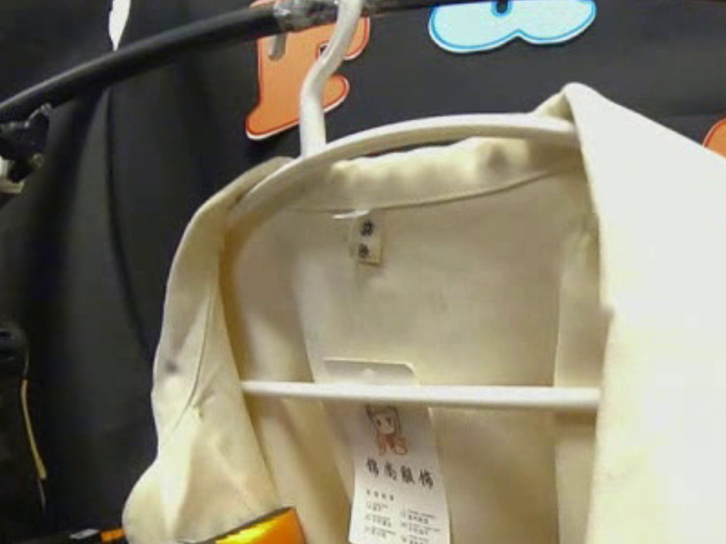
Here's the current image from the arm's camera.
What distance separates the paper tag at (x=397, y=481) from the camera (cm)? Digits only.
23
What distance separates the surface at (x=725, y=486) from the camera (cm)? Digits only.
8
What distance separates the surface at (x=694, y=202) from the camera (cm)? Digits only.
11
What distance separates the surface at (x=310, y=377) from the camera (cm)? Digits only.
28
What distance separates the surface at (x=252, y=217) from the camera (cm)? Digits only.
28
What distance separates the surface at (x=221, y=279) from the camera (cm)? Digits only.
30
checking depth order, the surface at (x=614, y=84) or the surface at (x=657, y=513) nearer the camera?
surface at (x=657, y=513)
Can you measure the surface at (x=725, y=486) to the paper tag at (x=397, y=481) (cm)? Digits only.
17
